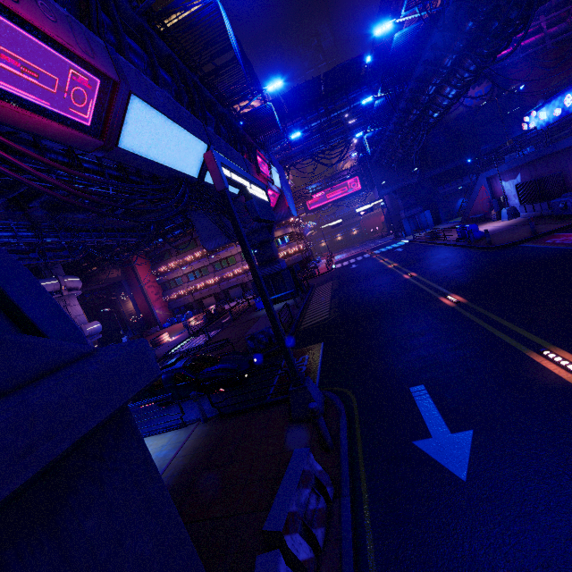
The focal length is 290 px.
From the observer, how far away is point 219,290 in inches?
1807

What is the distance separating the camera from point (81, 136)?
6504 mm

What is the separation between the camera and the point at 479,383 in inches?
262

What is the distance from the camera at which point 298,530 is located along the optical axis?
4020mm

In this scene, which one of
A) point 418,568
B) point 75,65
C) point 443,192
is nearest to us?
point 418,568

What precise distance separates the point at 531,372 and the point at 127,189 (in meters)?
16.1

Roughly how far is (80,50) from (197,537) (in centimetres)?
966

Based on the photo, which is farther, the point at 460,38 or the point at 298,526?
the point at 460,38

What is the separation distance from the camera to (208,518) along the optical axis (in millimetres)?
5516

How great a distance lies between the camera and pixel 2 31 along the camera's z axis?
4.59 metres

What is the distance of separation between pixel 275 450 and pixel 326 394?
2221mm

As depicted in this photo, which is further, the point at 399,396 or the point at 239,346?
the point at 239,346

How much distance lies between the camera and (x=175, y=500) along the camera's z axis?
6.34m

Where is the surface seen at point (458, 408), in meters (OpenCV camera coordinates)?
(3.70, 2.64, 6.15)

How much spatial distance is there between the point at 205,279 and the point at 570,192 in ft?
138

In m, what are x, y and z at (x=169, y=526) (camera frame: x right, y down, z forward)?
(-1.17, 2.41, 2.87)

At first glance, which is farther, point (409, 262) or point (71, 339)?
point (409, 262)

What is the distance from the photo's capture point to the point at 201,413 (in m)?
9.34

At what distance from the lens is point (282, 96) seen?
94.4 ft

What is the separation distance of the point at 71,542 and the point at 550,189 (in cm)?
2895

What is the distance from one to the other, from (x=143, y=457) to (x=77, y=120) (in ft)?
23.4

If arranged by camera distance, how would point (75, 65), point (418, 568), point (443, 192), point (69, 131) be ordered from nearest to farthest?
point (418, 568), point (75, 65), point (69, 131), point (443, 192)

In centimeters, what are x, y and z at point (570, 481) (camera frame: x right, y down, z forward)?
(402, 276, 404)
